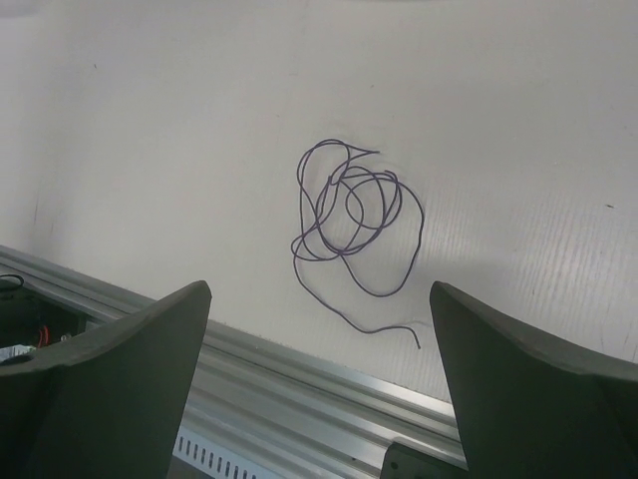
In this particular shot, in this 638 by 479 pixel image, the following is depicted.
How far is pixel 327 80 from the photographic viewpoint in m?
0.368

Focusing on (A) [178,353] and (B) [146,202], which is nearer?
(A) [178,353]

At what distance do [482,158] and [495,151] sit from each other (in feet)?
0.035

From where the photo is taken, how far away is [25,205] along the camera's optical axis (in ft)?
1.841

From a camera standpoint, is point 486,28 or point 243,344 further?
point 243,344

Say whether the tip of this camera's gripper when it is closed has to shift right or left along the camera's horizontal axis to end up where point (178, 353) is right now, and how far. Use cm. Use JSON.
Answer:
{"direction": "left", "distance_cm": 4.2}

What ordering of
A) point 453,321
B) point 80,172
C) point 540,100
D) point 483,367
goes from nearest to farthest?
point 483,367 < point 453,321 < point 540,100 < point 80,172

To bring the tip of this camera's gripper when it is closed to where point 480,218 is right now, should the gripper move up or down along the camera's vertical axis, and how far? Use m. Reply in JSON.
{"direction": "up", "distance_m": 0.039}

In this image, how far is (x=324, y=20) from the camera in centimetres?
37.0

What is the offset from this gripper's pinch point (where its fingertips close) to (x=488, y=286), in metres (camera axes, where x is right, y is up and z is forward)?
(0.137, -0.016, 0.162)

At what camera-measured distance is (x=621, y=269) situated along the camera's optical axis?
27.6cm

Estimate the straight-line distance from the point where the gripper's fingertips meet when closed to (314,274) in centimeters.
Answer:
22.5

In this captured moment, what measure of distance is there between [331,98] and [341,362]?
24.9 cm

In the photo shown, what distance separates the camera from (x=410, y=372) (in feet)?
1.108

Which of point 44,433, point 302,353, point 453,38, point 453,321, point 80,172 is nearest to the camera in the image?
point 44,433

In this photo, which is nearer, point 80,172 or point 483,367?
point 483,367

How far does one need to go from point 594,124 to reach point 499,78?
0.077 m

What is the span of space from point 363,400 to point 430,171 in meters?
0.214

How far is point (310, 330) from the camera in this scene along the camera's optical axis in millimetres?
376

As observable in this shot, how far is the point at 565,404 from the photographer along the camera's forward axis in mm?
67

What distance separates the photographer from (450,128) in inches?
12.73

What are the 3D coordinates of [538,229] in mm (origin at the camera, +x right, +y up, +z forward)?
(168, 12, 297)

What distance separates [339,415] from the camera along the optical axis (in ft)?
1.198

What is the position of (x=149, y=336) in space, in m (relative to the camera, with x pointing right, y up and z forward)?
(-0.043, -0.023, 0.098)

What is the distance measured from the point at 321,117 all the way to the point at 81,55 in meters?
0.371

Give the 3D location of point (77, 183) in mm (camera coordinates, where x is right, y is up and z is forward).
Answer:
(-324, 82, 514)

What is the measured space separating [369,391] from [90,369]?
31.4 centimetres
